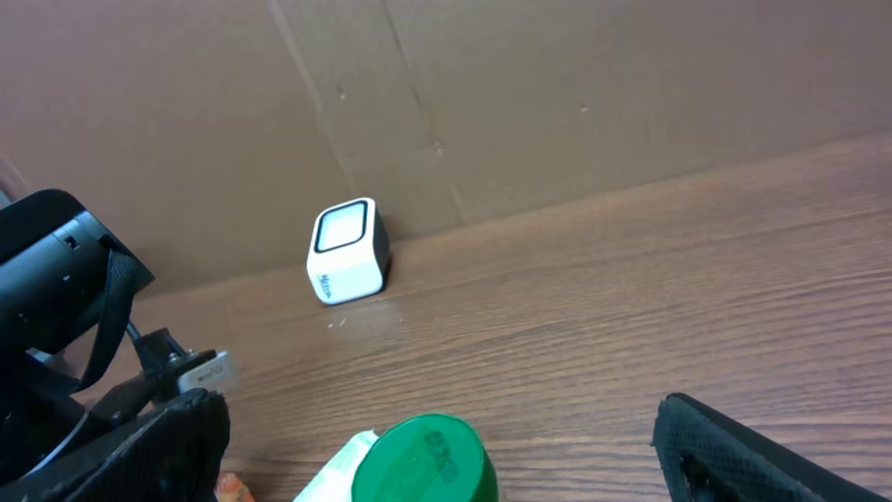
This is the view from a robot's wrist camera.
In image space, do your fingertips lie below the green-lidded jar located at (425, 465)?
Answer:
no
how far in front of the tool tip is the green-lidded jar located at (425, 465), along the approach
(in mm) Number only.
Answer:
76
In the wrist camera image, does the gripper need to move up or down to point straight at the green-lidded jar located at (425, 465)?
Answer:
down
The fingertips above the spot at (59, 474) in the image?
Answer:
yes
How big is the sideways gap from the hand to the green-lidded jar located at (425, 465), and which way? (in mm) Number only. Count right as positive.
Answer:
-8
